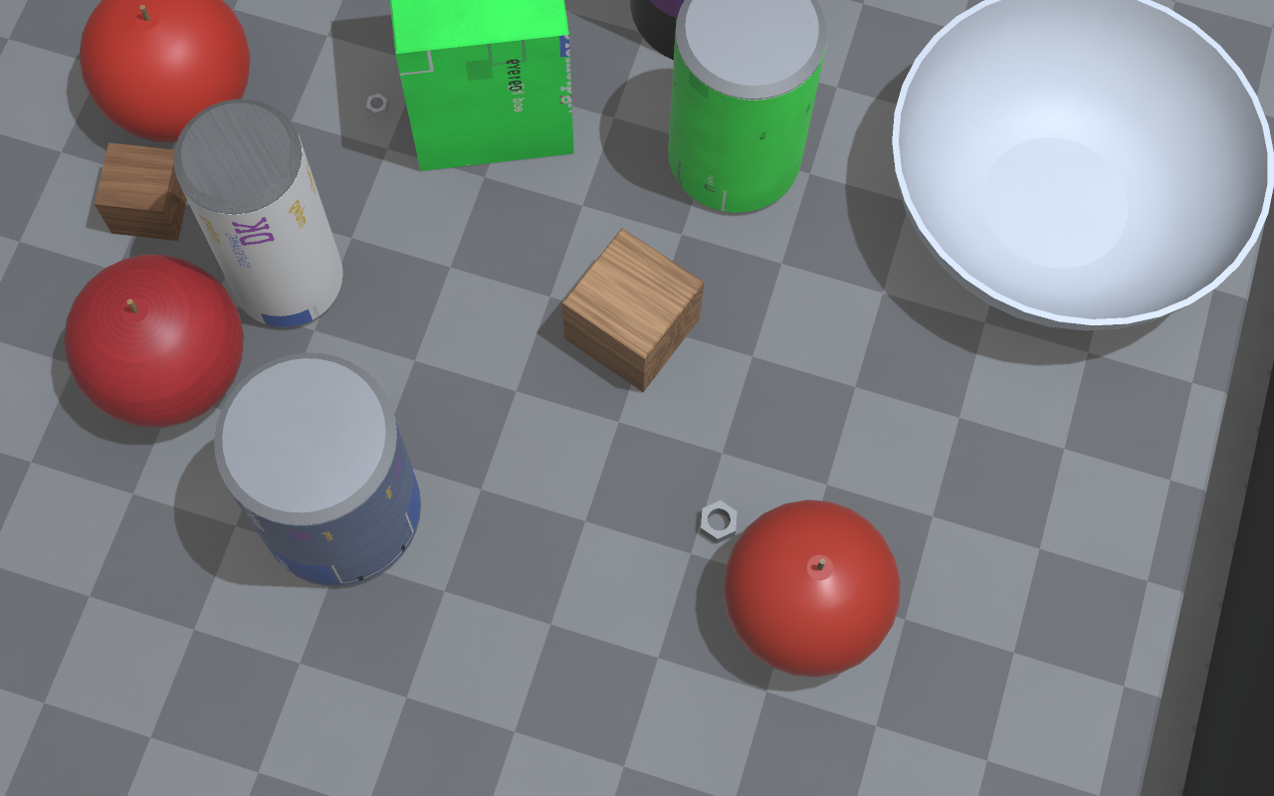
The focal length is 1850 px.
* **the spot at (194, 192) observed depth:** 76cm.
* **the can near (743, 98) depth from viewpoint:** 79cm.
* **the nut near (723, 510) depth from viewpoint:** 85cm.
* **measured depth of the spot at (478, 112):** 86cm.
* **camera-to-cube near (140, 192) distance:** 87cm.
